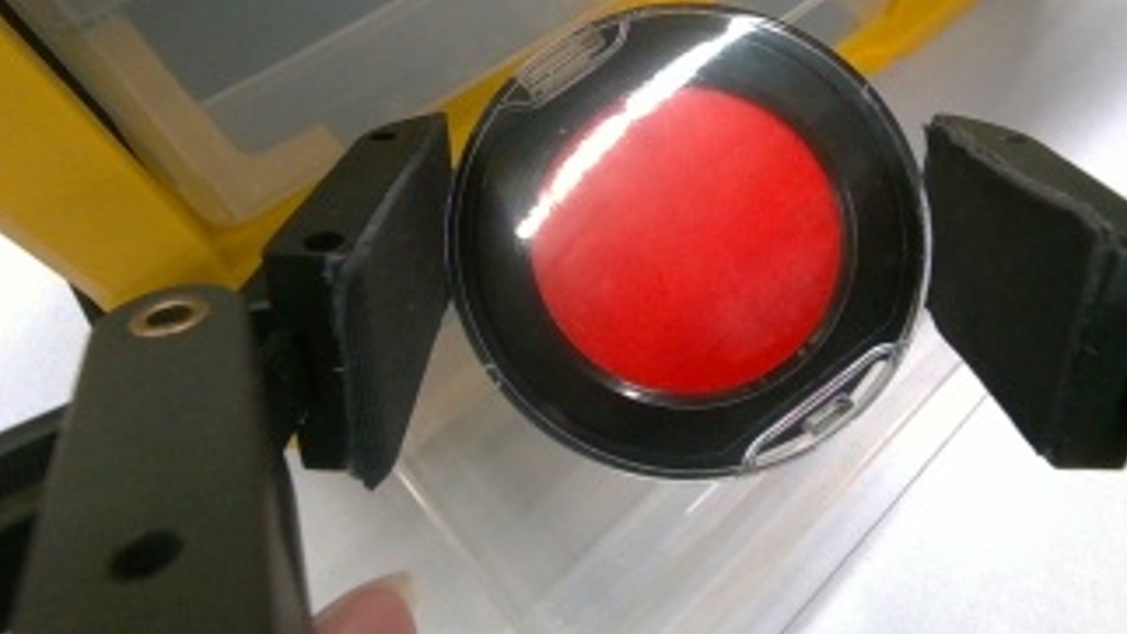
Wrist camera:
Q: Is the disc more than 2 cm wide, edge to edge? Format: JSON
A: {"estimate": true}
